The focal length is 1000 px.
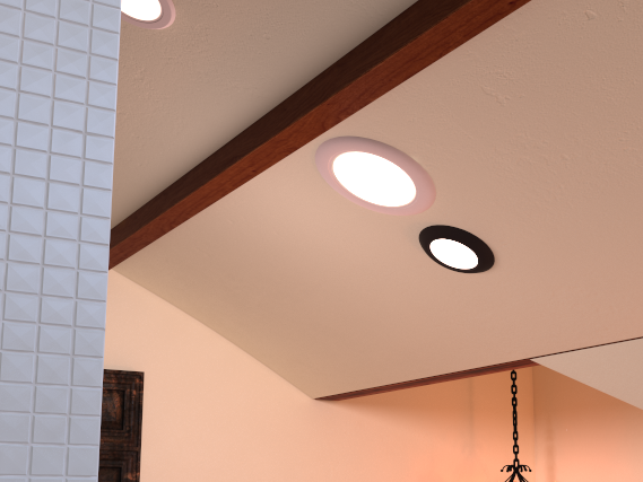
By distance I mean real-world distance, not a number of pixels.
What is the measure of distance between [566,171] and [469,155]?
25 cm

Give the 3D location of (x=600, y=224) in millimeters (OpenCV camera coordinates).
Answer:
(722, -44, 2589)

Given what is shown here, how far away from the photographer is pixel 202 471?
426cm

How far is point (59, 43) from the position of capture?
658mm

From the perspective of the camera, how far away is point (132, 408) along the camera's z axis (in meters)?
4.11

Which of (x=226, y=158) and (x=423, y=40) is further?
(x=226, y=158)

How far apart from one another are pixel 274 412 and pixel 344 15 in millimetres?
2522

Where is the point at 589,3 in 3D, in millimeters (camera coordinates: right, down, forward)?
(529, -465, 2024)

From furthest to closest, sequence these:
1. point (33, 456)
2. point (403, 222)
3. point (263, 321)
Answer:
1. point (263, 321)
2. point (403, 222)
3. point (33, 456)

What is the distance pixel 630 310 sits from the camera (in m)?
2.84

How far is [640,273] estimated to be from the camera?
2679mm

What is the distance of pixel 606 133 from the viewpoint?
2308 mm

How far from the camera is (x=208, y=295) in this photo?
162 inches

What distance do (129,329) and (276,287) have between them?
831 millimetres

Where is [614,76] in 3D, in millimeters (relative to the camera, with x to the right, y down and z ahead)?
(620, -347, 2154)

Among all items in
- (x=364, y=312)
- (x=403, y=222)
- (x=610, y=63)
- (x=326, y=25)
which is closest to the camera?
(x=610, y=63)

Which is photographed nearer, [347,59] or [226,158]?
[347,59]

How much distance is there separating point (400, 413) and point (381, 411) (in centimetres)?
11

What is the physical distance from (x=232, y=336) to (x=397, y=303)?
1187 millimetres

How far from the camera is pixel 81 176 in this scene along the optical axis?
0.64 metres

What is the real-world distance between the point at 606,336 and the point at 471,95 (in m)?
1.02

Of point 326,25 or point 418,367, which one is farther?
point 418,367

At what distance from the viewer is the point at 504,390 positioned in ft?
17.0
